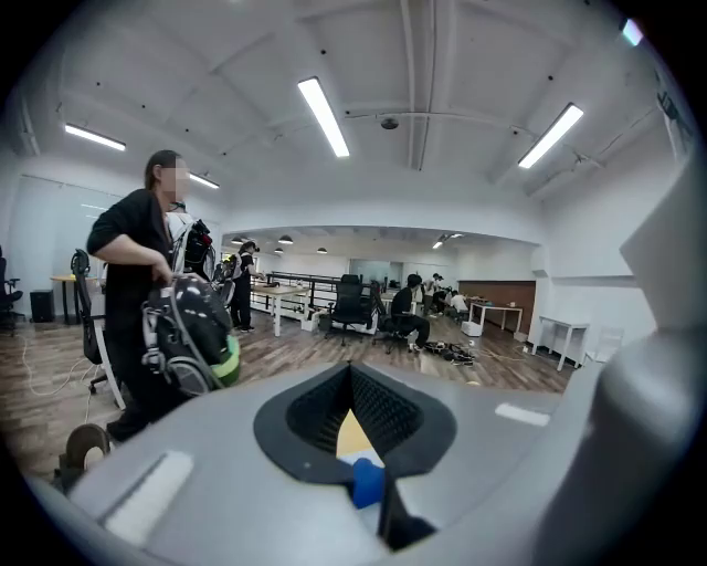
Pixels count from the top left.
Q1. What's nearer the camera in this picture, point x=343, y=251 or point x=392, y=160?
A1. Point x=392, y=160

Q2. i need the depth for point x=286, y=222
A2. Approx. 11.9 ft

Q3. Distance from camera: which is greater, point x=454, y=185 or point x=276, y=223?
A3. Point x=276, y=223

